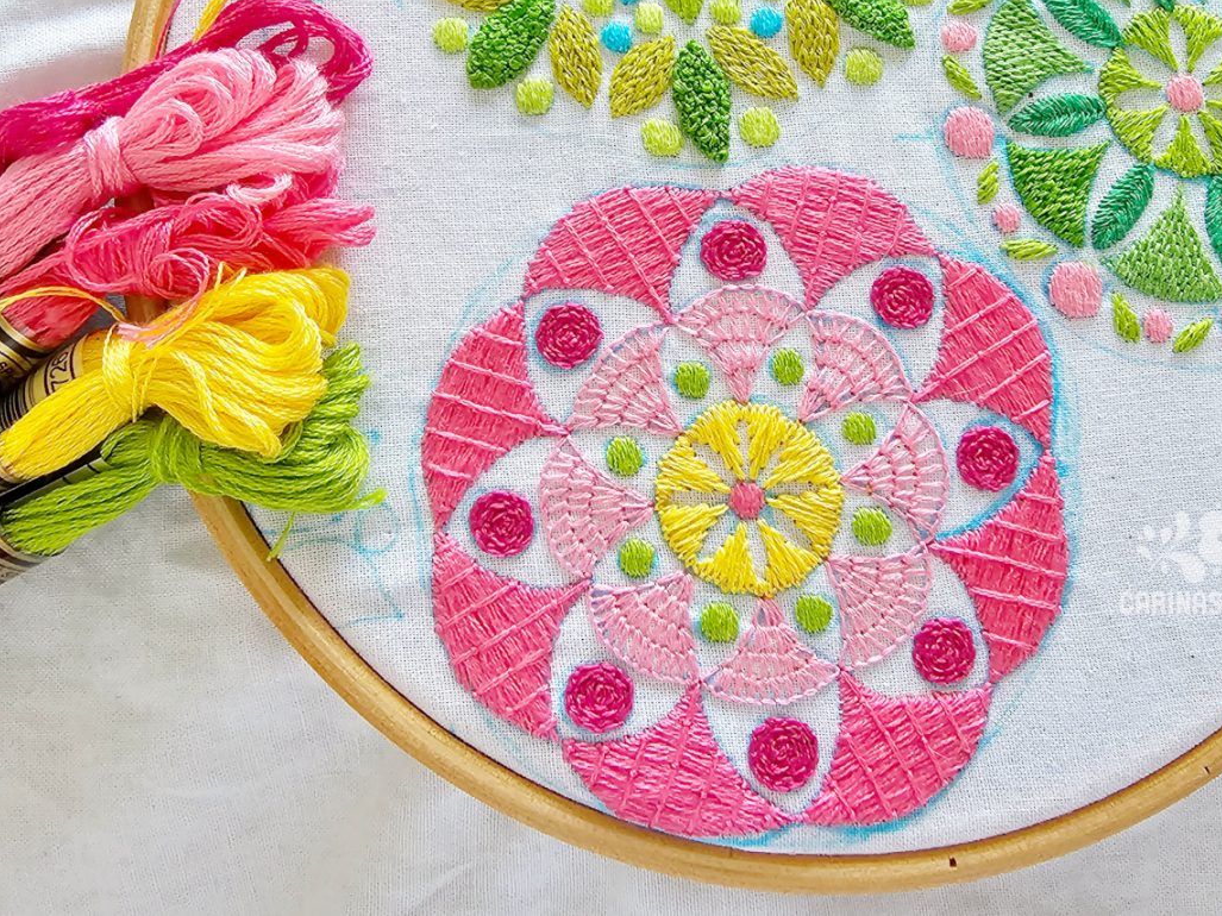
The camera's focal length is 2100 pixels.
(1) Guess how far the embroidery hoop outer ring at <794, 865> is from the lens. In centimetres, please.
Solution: It's about 30.2cm away.
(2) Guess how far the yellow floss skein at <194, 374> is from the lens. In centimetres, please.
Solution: It's about 28.7cm away.
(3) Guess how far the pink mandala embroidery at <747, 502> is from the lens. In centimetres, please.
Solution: It's about 30.5cm away.
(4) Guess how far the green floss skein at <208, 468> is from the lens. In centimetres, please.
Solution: It's about 29.6cm away.
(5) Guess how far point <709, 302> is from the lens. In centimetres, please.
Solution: It's about 30.9cm away.
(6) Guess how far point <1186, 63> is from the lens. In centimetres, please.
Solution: It's about 31.5cm away.
